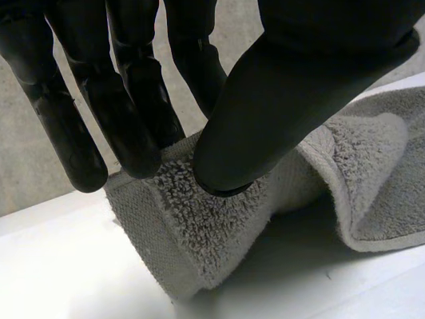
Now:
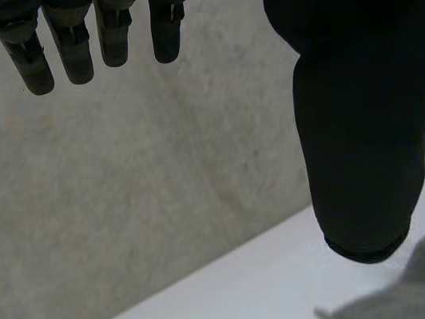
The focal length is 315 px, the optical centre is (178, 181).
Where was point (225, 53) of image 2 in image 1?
out of view
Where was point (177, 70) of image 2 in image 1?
out of view
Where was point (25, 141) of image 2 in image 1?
out of view
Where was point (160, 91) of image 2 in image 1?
out of view
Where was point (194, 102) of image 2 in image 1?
out of view
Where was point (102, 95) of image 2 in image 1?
out of view
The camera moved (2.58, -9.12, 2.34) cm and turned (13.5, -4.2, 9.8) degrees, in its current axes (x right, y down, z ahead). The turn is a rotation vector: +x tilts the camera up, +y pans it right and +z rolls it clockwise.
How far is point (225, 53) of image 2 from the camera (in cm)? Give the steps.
Match in image 1: out of view, so can't triangulate
Depth ≈ 70.9 cm
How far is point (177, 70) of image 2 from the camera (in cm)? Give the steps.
Match in image 1: out of view, so can't triangulate
Depth ≈ 68.6 cm
